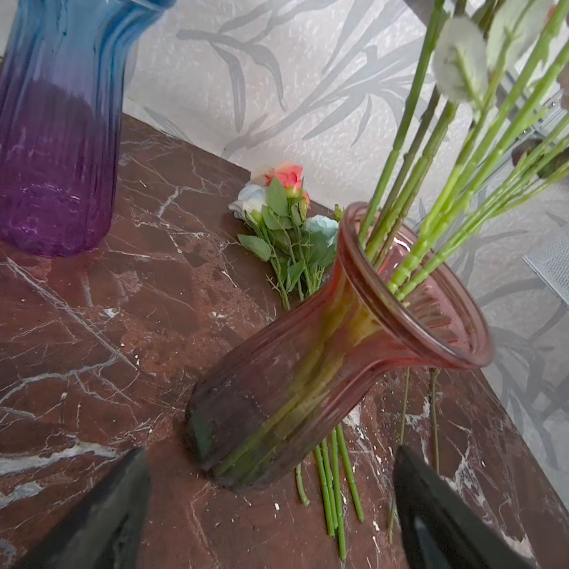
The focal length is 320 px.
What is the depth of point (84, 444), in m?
0.228
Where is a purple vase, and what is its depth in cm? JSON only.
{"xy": [46, 170], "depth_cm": 24.0}
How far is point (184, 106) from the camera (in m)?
0.564
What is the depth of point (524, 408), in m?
0.679
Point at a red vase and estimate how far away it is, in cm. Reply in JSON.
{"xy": [273, 398], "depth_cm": 20.5}
